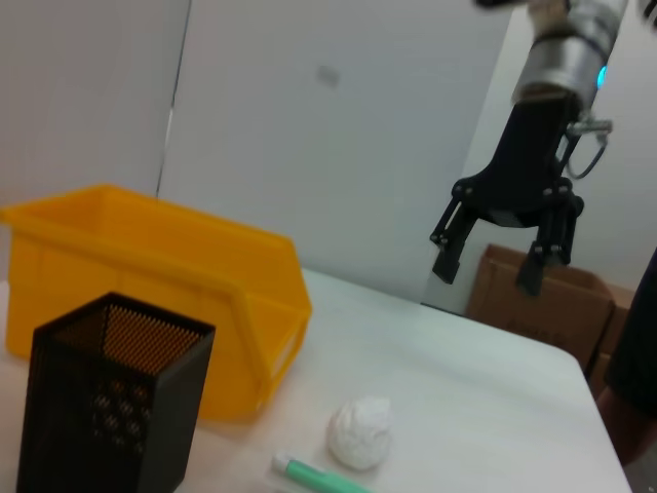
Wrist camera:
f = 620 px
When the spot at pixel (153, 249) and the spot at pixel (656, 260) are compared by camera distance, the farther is the spot at pixel (656, 260).
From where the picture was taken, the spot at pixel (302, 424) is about 49.0 centimetres away.
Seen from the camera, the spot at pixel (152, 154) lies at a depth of 83.8 centimetres.
